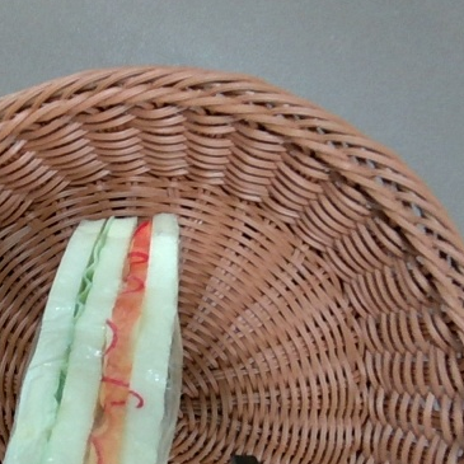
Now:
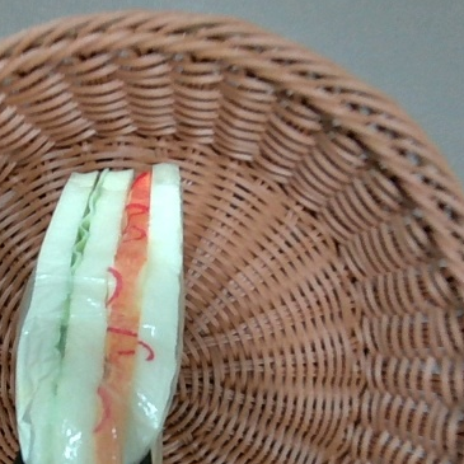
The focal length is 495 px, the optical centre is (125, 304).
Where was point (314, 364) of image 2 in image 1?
[319, 396]
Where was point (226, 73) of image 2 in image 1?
[238, 125]
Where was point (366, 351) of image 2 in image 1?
[369, 384]
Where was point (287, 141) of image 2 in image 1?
[295, 187]
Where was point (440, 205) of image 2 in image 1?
[442, 254]
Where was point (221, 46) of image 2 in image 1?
[234, 102]
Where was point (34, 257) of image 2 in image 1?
[47, 294]
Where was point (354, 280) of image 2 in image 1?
[357, 316]
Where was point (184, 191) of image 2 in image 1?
[195, 230]
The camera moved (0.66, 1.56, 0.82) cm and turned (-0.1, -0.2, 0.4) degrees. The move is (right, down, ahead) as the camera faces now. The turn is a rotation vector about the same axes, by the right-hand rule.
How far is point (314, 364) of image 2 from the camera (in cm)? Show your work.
In image 1: (319, 396)
Lens distortion: small
Without the rotation = (319, 396) rotated by (0.1, 0.2, -0.4) degrees = (322, 394)
Disparity in y = 394 − 364 = 30 px
Pixels from centre = 394 − 304 = 90 px
Depth = (focal length × move down − pixels from centre × move ahead) / disparity = (495 × 1.56 − 90 × 0.82) / 30 = (772.2 − 73.8) / 30 = 698.4 / 30 = 23.3 cm
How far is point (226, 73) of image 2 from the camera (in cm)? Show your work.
In image 1: (238, 125)
Lens distortion: small
Without the rotation = (238, 125) rotated by (0.1, 0.2, -0.4) degrees = (239, 123)
Disparity in y = 123 − 73 = 50 px
Pixels from centre = 123 − 304 = -181 px
Depth = (focal length × move down − pixels from centre × move ahead) / disparity = (495 × 1.56 − (-181) × 0.82) / 50 = (772.2 − (-148.42)) / 50 = 920.62 / 50 = 18.4 cm
